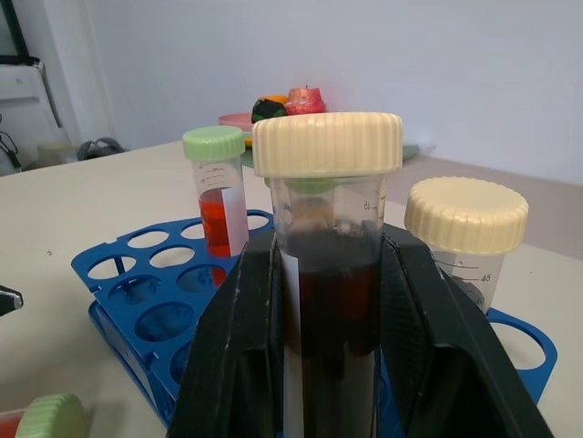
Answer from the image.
**In this image, is the green cap seen at <213, 143> narrower than 2.6 in? True or false?**
true

**What's the distance from my viewpoint to the green cap seen at <213, 143>?**
7.9 in

